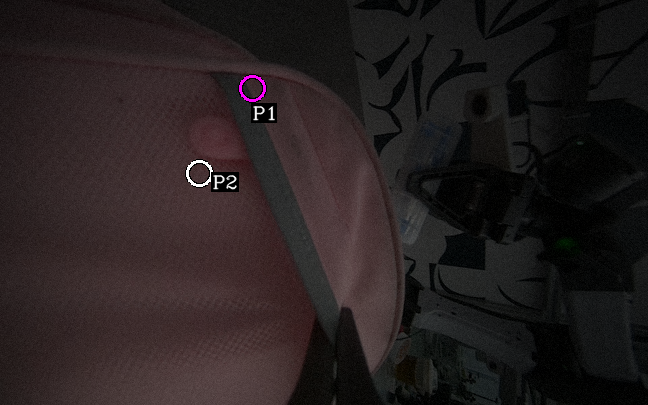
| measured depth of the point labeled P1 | 7.3 cm |
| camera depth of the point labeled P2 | 7.2 cm |
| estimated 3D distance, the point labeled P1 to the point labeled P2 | 3.1 cm |
